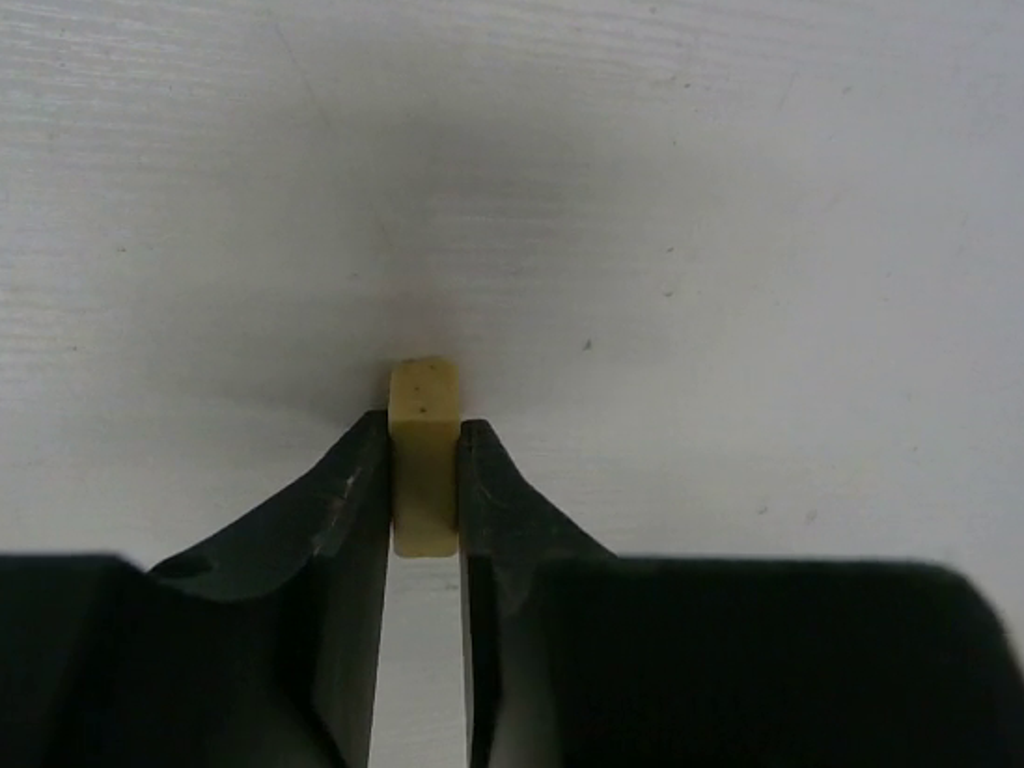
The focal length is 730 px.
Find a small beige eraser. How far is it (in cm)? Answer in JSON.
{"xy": [424, 390], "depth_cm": 13.5}
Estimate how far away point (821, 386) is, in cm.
17.4
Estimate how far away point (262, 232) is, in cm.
12.5
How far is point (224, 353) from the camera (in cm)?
13.3
